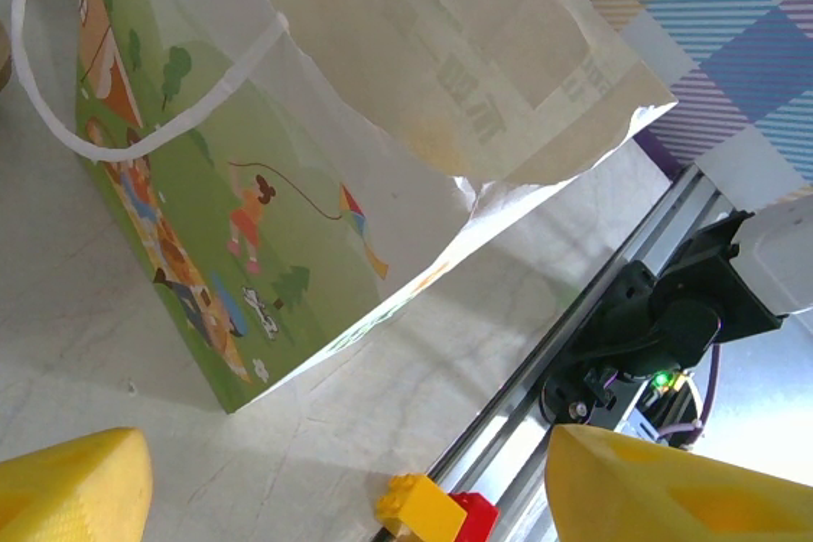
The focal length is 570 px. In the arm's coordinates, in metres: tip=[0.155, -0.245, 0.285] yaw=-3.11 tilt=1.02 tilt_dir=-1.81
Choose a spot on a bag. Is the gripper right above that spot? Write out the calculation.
Bag: pixel (282, 211)
Going straight down, the gripper lands at: (150, 531)
Error right in the image ≈ 0.010 m
Error up in the image ≈ 0.098 m
Image right, in the arm's axes = (cos(yaw), sin(yaw)) = (cos(-3.11), sin(-3.11)) = (-1.000, -0.032)
Image up, in the arm's axes = (-sin(yaw), cos(yaw)) = (0.032, -1.000)
Move = error right × image right + error up × image up = 0.010 × (-1.000, -0.032) + 0.098 × (0.032, -1.000) = (-0.007, -0.098) m
Goal = tip + move = (0.155, -0.245) + (-0.007, -0.098) = (0.148, -0.343) m
Distance to move = √((-0.007)² + (-0.098)²) = 0.098 m
Lined up (within 0.02 m)? 0.098 ≥ 0.02, so no
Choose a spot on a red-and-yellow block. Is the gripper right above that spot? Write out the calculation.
Red-and-yellow block: pixel (416, 509)
Going straight down, the gripper lands at: (150, 531)
Error right in the image ≈ 0.148 m
Error up in the image ≈ 0.012 m
Image right, in the arm's axes = (cos(yaw), sin(yaw)) = (cos(-3.11), sin(-3.11)) = (-1.000, -0.032)
Image up, in the arm's axes = (-sin(yaw), cos(yaw)) = (0.032, -1.000)
Move = error right × image right + error up × image up = 0.148 × (-1.000, -0.032) + 0.012 × (0.032, -1.000) = (-0.148, -0.017) m
Goal = tip + move = (0.155, -0.245) + (-0.148, -0.017) = (0.007, -0.262) m
Distance to move = √((-0.148)² + (-0.017)²) = 0.149 m
Lined up (within 0.02 m)? 0.149 ≥ 0.02, so no
